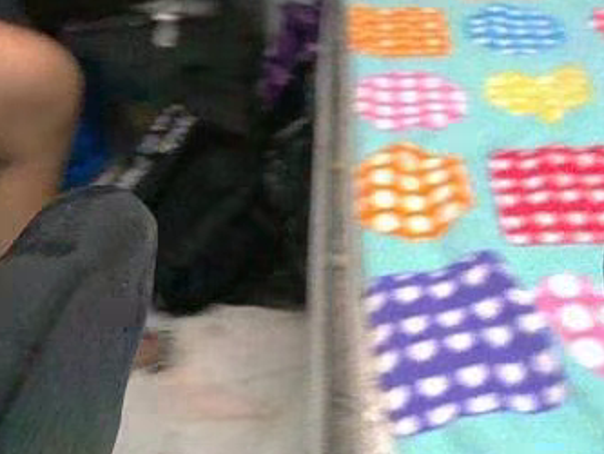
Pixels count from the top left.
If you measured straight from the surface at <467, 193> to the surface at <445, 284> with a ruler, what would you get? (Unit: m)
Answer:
Roughly 0.128m
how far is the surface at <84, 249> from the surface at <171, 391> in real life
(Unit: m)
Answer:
Roughly 0.990m
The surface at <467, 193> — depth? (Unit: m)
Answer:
Roughly 0.684m
